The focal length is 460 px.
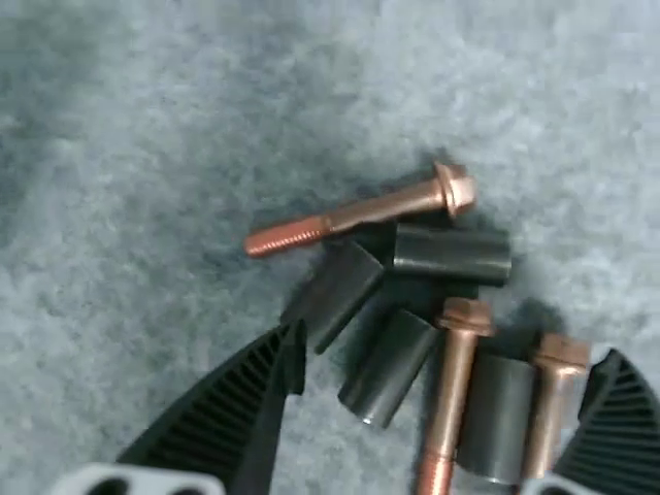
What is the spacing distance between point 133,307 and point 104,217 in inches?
1.30

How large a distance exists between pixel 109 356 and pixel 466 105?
0.143 meters

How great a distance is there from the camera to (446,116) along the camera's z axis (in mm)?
154

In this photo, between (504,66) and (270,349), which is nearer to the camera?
(270,349)

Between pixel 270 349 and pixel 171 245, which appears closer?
pixel 270 349

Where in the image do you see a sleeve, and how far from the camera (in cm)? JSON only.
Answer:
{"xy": [452, 256], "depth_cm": 13.4}

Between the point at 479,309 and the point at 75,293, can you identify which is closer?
the point at 479,309

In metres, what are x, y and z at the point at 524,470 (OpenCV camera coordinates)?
(0.051, 0.062, 0.130)

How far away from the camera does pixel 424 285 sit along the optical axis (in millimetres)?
147

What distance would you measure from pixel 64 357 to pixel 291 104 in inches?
4.45

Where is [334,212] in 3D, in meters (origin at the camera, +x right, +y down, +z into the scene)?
(-0.002, -0.011, 0.146)

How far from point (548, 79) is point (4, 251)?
7.58 inches

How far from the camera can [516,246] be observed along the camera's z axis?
14.6 cm

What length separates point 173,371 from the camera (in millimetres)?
150

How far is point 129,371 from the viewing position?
0.151 meters

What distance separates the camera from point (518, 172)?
0.150 metres

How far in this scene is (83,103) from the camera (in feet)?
0.543

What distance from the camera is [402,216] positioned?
0.470ft
